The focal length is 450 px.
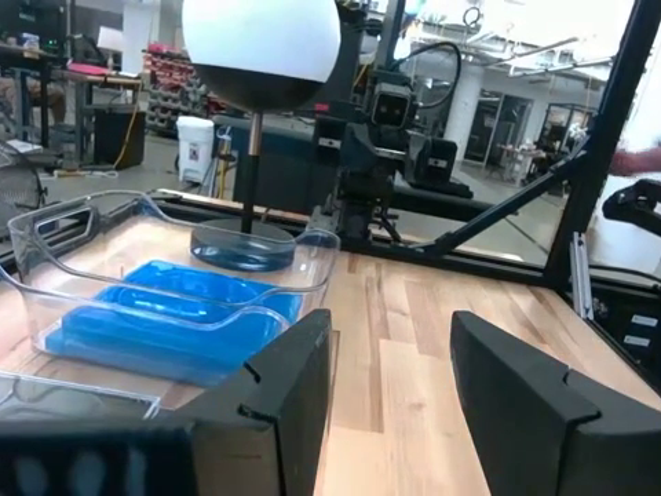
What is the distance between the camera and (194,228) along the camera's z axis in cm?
62.9

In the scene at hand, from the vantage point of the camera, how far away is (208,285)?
1.426ft

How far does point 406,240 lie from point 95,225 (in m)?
0.459

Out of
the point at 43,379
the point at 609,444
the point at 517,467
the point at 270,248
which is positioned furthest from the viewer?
the point at 270,248

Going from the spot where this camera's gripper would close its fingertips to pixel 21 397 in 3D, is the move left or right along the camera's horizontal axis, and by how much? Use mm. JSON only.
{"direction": "left", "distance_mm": 223}

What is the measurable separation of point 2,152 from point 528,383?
2.851 meters

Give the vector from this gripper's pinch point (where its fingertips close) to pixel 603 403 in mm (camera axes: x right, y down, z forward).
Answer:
(23, 2, -48)

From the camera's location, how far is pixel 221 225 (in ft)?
2.167

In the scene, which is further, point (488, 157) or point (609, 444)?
point (488, 157)

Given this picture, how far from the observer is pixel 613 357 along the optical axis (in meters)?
0.498

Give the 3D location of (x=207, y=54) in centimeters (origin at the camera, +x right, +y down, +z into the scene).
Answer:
(-14.0, -22.1, 51.6)

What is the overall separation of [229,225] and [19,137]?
3595 mm

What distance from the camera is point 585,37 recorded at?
370.7cm

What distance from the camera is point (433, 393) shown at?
0.388 meters

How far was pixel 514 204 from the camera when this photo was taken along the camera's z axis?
673mm

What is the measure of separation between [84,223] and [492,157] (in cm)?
387.7

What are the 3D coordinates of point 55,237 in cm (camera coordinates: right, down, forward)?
(-32.0, -1.2, 53.4)

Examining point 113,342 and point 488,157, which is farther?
point 488,157

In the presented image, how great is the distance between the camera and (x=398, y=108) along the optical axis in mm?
586

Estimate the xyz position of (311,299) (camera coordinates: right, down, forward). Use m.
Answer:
(-0.020, 0.057, 0.497)

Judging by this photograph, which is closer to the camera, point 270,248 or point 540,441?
point 540,441

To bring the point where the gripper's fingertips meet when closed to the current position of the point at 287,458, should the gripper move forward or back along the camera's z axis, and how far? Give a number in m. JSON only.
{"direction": "back", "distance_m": 0.045}

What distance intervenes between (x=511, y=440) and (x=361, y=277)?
0.535m

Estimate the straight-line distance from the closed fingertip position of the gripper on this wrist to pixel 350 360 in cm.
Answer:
32.1

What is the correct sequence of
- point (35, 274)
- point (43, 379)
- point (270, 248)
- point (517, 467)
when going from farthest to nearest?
point (270, 248), point (35, 274), point (43, 379), point (517, 467)

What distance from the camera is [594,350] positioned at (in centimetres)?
50.5

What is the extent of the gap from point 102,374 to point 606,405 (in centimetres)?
36.4
